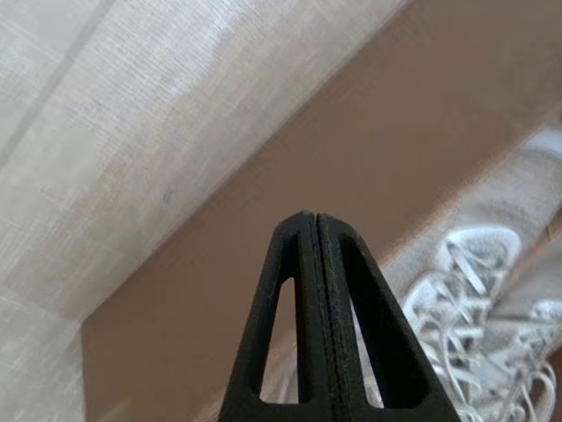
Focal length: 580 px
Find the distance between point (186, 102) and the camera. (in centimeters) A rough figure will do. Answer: 30 cm
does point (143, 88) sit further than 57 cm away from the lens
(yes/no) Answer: No
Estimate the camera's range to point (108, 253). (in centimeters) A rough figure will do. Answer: 33 cm
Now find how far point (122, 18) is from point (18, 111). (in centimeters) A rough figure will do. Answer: 7 cm
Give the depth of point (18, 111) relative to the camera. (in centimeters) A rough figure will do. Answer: 28 cm
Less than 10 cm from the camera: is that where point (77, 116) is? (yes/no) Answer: No
